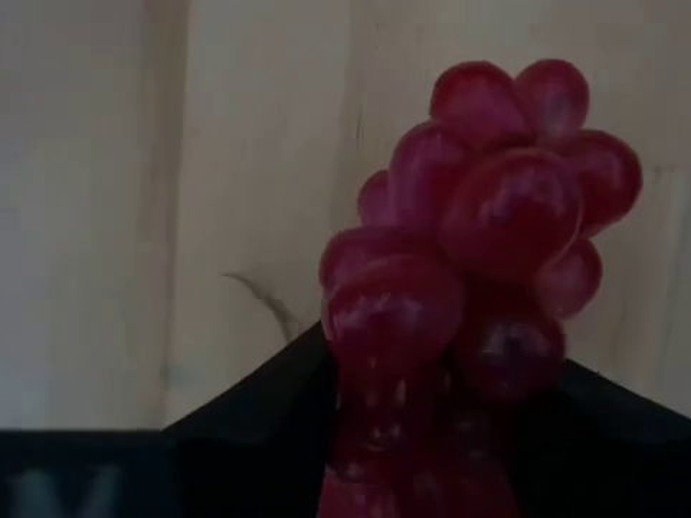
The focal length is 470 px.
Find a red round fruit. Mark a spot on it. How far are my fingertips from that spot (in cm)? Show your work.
Where the fingertips would meet: at (413, 345), depth ~ 11.0 cm
Red round fruit: at (508, 228), depth ~ 7.0 cm
Forward = object depth - fingertip depth = 7.0 - 11.0 = -4.0 cm
Right of the fingertips ~ 1.1 cm
Down from the fingertips ~ -2.4 cm
Distance = sqrt(forward**2 + right**2 + down**2) = sqrt((-4.0)**2 + 1.1**2 + (-2.4)**2) = 4.8 cm
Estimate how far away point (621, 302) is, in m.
0.14
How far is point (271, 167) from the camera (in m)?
0.14
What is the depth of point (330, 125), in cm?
13.6
